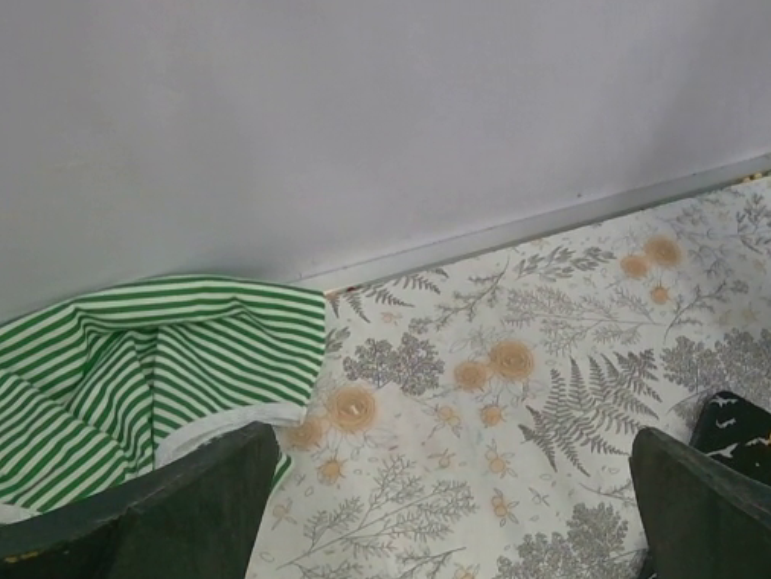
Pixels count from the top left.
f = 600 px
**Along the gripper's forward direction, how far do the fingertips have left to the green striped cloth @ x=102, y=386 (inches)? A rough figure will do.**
7

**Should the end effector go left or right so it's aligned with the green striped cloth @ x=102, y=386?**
left

